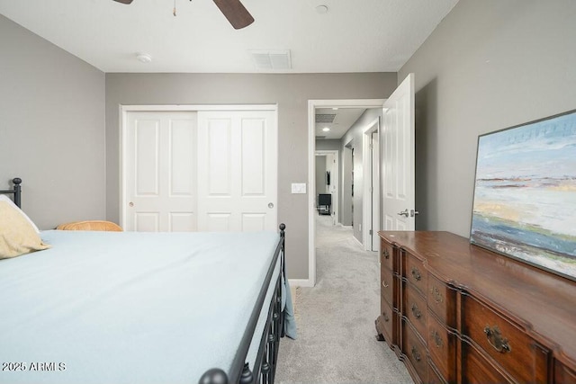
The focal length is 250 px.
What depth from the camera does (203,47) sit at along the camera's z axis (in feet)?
7.67

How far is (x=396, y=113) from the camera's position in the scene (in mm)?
2328

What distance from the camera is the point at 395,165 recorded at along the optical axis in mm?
2387

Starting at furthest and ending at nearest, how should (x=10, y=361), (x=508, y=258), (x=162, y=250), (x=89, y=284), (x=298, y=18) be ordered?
(x=298, y=18)
(x=162, y=250)
(x=508, y=258)
(x=89, y=284)
(x=10, y=361)

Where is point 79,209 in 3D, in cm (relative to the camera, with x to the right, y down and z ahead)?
(-222, 19, 261)

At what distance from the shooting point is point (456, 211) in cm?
176

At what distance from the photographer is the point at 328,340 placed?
1.86m

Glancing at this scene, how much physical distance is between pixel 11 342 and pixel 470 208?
2.15 m

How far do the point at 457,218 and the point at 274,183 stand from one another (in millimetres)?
1838

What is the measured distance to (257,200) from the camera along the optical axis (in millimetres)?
2951

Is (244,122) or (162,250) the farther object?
(244,122)

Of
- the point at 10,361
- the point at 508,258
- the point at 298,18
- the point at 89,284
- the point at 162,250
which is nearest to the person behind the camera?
the point at 10,361

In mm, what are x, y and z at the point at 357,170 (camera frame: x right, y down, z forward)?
(1474, -457, 5191)

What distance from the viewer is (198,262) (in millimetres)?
1228

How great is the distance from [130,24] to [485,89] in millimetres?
2669

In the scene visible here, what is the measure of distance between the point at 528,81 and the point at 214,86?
272cm

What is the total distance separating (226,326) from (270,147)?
95.6 inches

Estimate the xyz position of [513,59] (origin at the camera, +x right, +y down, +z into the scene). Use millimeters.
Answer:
(1196, -702, 1303)

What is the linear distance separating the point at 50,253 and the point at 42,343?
108 cm

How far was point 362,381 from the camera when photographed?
147cm

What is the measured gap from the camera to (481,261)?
3.74ft

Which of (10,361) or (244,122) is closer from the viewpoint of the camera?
(10,361)

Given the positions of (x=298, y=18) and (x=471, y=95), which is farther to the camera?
(x=298, y=18)
